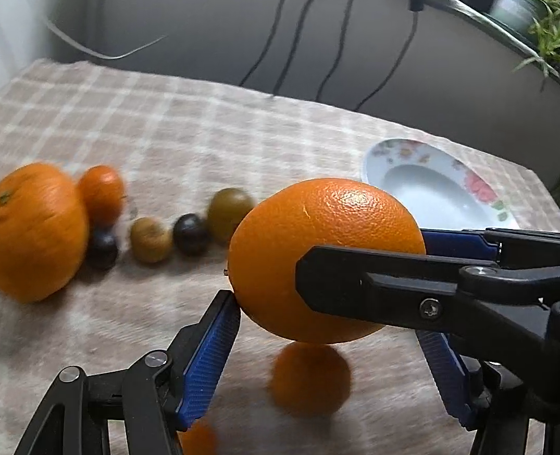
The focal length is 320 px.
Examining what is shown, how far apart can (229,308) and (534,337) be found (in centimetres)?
9.6

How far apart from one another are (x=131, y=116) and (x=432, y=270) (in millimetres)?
281

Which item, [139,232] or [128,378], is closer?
[128,378]

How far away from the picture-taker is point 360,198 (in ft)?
0.35

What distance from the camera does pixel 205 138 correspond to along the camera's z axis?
0.876ft

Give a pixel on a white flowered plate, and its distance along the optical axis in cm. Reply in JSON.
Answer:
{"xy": [482, 191], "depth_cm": 28.9}

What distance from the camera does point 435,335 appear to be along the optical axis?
8.7cm

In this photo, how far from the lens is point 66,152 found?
8.44 inches

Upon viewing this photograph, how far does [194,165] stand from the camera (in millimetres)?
244

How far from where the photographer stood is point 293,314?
0.329 ft

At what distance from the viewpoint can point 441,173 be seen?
0.980ft

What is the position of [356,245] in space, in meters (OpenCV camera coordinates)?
(0.024, 0.006, 0.097)

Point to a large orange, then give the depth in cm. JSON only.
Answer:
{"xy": [315, 219], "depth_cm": 10.1}

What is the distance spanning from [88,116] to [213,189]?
0.15m

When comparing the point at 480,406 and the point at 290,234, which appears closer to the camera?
the point at 480,406

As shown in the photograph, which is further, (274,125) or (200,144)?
(274,125)

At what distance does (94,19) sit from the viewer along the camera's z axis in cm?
36.8

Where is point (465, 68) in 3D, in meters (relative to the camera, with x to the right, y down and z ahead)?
(0.321, -0.283, 0.445)

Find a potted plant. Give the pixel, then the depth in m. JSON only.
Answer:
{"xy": [542, 6], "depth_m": 0.337}
